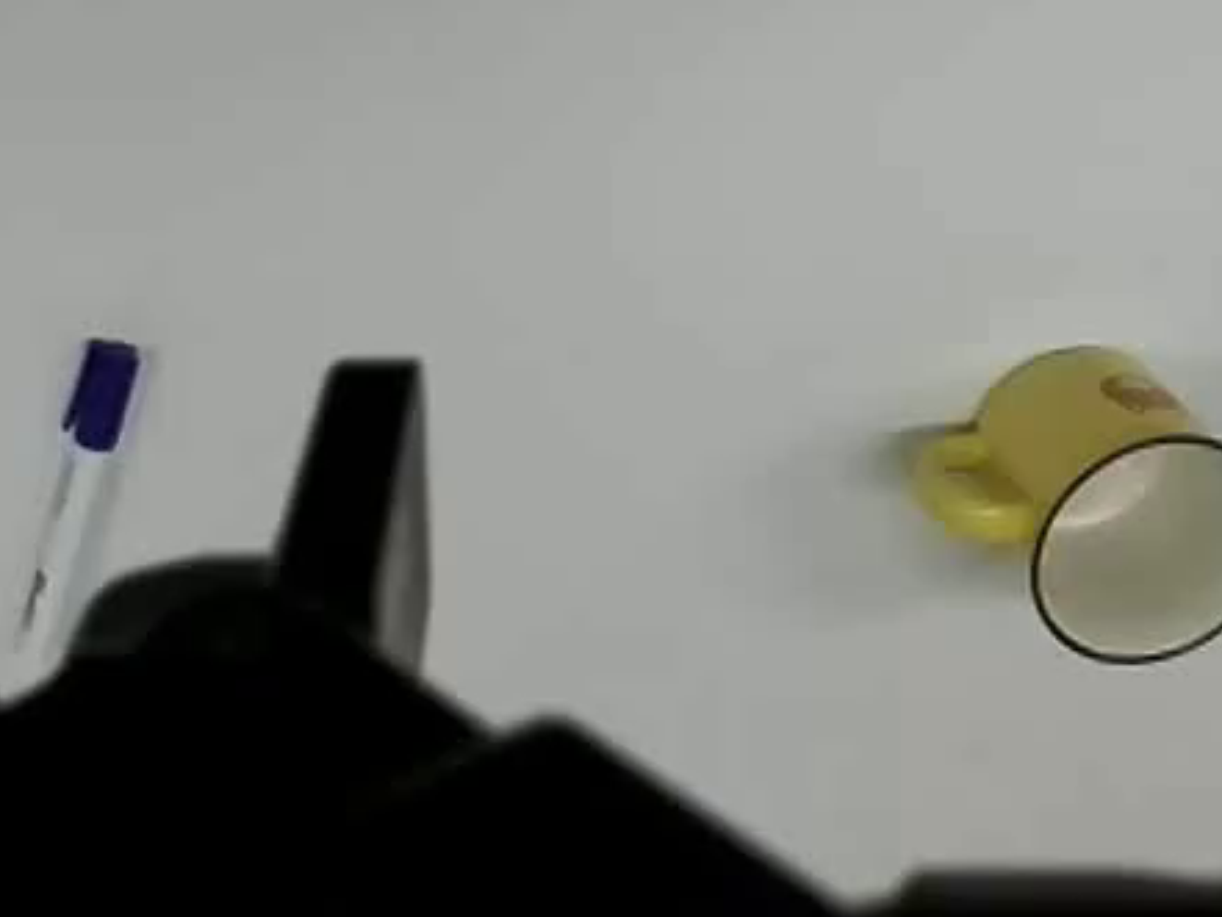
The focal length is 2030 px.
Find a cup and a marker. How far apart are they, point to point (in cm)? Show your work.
Cup: pixel (1076, 475), depth ≈ 72.8 cm
Marker: pixel (103, 378), depth ≈ 71.8 cm
Offset across the image ≈ 34.8 cm
Depth offset = 72.8 - 71.8 = 1.0 cm
Total distance = √(offset across the image² + depth offset²) = √(34.8² + 1.0²) = 34.8 cm
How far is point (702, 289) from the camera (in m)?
0.757
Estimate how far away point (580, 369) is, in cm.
76.1
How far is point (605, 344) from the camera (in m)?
0.758
